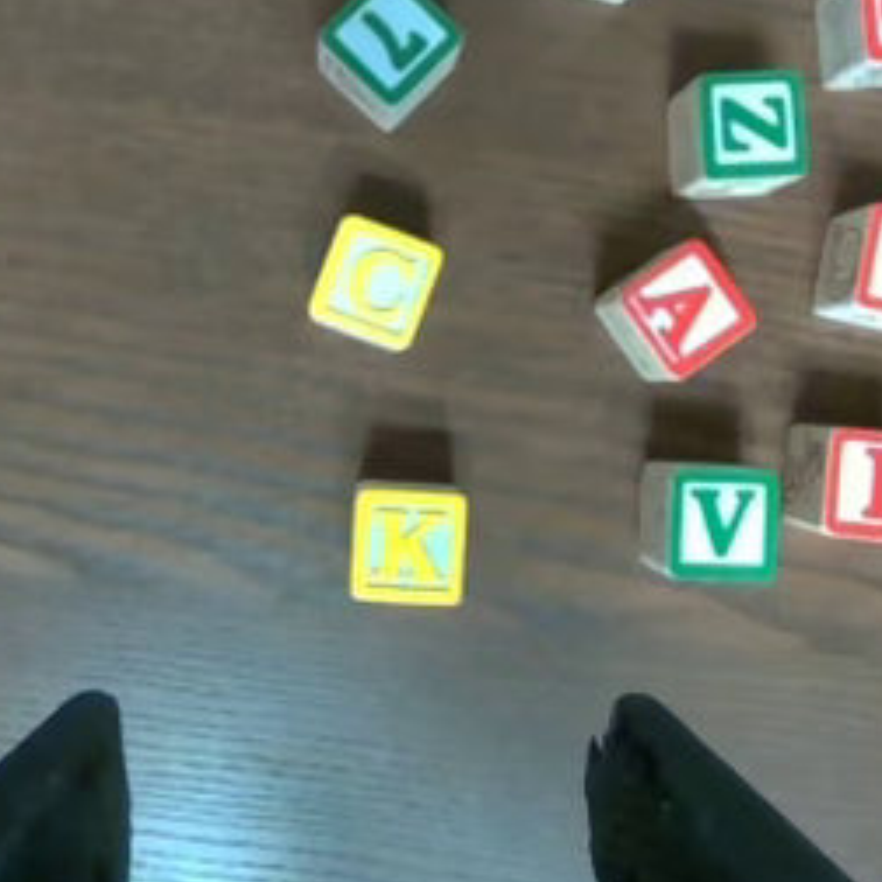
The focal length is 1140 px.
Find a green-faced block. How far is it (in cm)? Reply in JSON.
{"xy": [712, 526], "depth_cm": 31.0}
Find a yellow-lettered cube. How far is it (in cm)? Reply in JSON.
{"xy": [379, 274], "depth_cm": 31.1}
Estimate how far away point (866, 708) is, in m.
0.34
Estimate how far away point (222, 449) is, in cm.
33.8
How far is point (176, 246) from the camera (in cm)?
34.0
